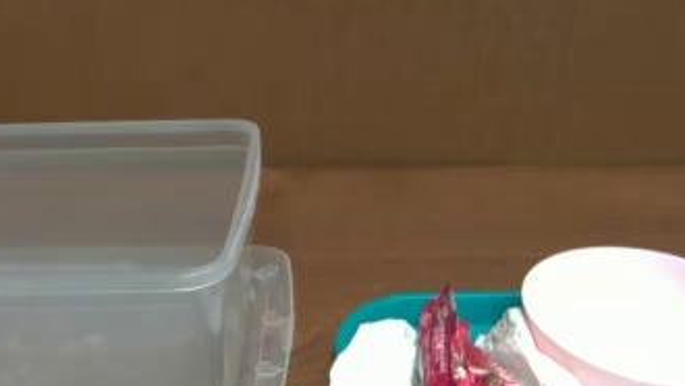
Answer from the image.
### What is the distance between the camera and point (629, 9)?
22.3in

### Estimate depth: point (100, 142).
16.2in

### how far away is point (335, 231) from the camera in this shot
20.2in

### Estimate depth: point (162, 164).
16.4in

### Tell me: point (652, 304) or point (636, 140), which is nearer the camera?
point (652, 304)

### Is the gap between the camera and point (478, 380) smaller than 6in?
no

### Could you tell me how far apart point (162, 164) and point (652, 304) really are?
11.6in

